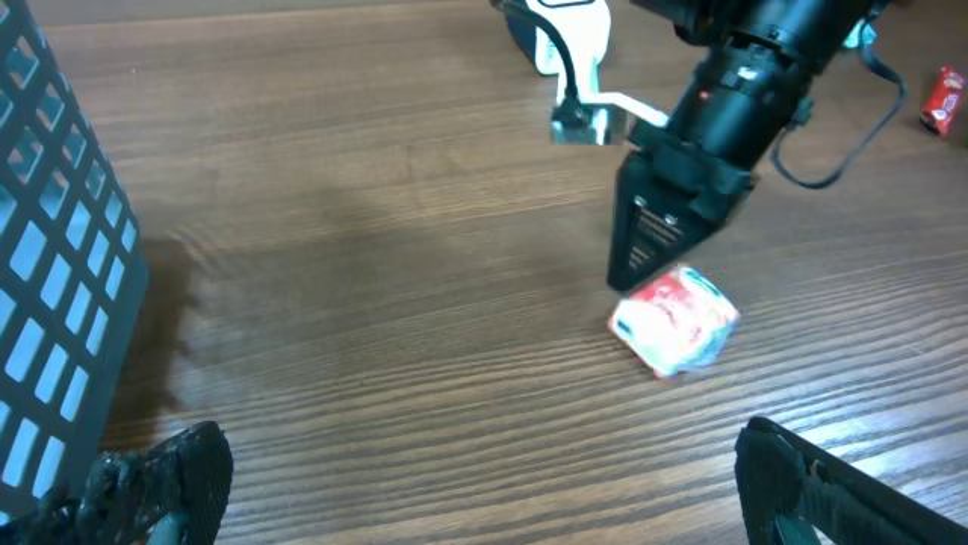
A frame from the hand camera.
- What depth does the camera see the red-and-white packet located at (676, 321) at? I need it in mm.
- It's about 312 mm away.
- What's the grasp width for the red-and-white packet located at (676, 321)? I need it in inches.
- My estimate is 2.6 in.
